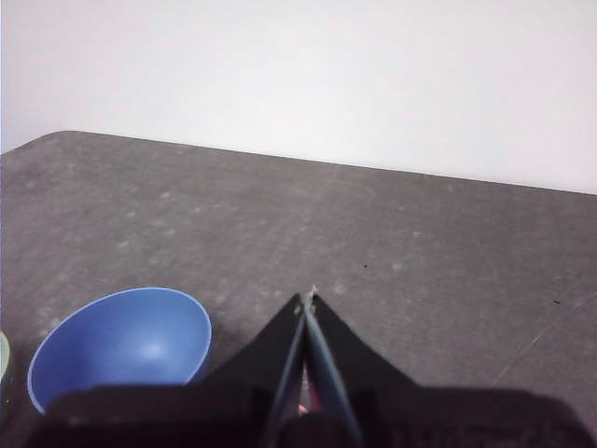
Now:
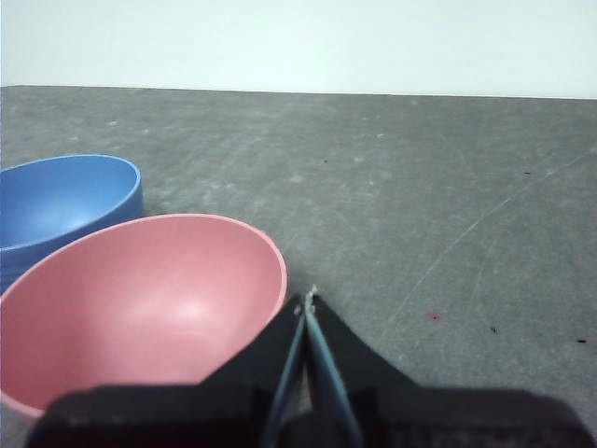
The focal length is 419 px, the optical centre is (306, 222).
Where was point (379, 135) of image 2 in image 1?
[416, 234]
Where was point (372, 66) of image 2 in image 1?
[411, 147]
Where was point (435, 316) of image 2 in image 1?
out of view
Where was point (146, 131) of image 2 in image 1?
[197, 209]
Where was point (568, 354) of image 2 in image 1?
out of view
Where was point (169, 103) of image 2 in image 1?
[216, 170]
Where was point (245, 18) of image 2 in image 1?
[292, 94]
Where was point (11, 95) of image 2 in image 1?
[67, 145]
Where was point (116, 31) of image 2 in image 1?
[168, 94]
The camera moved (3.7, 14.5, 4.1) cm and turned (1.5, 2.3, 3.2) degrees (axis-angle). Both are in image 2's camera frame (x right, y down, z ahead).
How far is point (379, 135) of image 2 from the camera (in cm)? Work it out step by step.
In image 1: (416, 234)
Lens distortion: small
Corrected for the turn = (416, 234) rotated by (-1.5, -2.3, -3.2) degrees = (399, 239)
Shift in y = 239 - 135 = 104 px
Pixels from centre = 239 - 222 = 17 px
Depth = (focal length × move down - pixels from centre × move ahead) / shift = (419 × 14.5 - 17 × 4.1) / 104 = (6075.5 - 69.7) / 104 = 6005.8 / 104 = 57.7 cm
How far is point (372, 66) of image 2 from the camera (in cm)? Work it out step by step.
In image 1: (411, 147)
Lens distortion: small
Corrected for the turn = (411, 147) rotated by (-1.5, -2.3, -3.2) degrees = (389, 154)
Shift in y = 154 - 66 = 88 px
Pixels from centre = 154 - 222 = -68 px
Depth = (focal length × move down - pixels from centre × move ahead) / shift = (419 × 14.5 - (-68) × 4.1) / 88 = (6075.5 - (-278.8)) / 88 = 6354.3 / 88 = 72.2 cm
